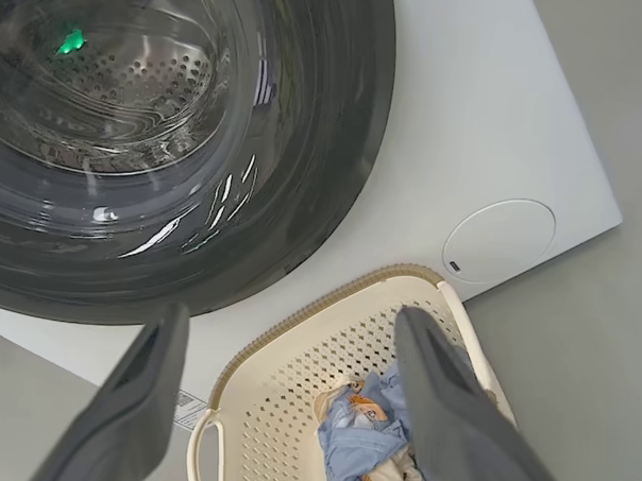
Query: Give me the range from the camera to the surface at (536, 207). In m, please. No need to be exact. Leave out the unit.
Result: 0.50
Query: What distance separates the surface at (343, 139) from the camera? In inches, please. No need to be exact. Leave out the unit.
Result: 15
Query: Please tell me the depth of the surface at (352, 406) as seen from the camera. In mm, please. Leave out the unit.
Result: 503
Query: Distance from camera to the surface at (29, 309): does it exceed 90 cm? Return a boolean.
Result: false
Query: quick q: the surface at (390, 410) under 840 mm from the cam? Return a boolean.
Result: true
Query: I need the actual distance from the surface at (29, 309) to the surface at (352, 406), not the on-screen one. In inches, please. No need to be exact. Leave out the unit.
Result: 12
